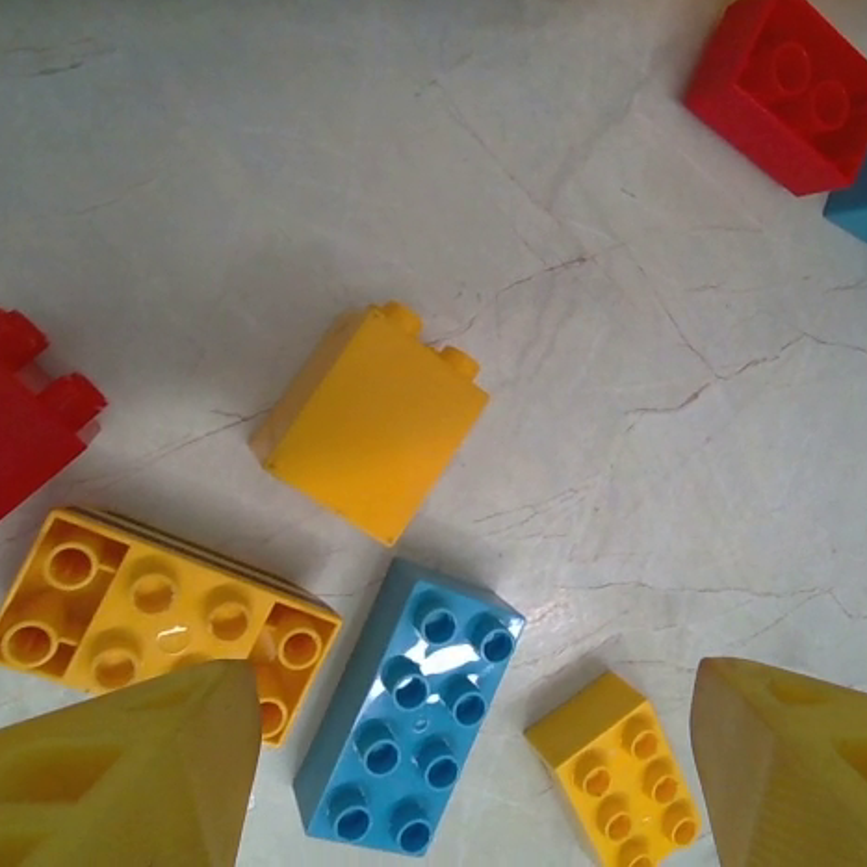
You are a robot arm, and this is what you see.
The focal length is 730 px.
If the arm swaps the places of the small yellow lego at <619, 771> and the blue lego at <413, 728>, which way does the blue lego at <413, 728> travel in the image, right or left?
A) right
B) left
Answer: A
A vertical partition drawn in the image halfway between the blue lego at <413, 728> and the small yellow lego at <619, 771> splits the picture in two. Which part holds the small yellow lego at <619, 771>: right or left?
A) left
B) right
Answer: B
